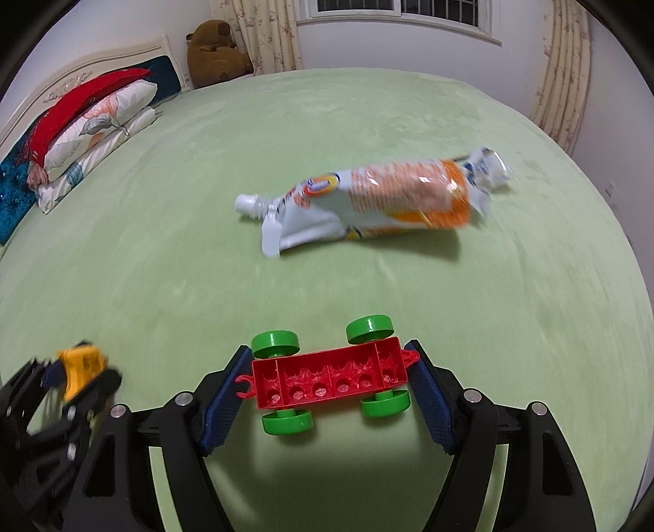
**how wide would u say the red toy chassis @ (329, 379) is
No need to be exact.**
About 2 cm

**Which has the lower depth value, the small crumpled wrapper @ (489, 166) or the red toy chassis @ (329, 379)?**
The red toy chassis

